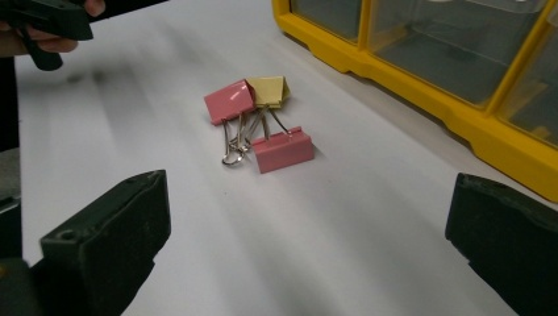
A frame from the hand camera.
[request] To get to the yellow organizer seen at x=448, y=50, must the yellow clip seen at x=270, y=87 move right or left in the picture?
[reply] right
[request] Is the yellow organizer seen at x=448, y=50 found to the left or right of the pink clip seen at x=283, y=150 in this wrist-cam image?
[reply] right
[request] Is the width of the pink clip seen at x=283, y=150 small enough for fingers that open to 2 inches? Answer yes or no.
[reply] yes
[request] Picture-wise, does getting the pink clip seen at x=283, y=150 to the yellow organizer seen at x=448, y=50 require moving it down or up?
[reply] up
[request] Looking at the frame, which way is the yellow clip seen at x=270, y=87 from the pink clip seen at x=283, y=150, up or down?
[reply] up
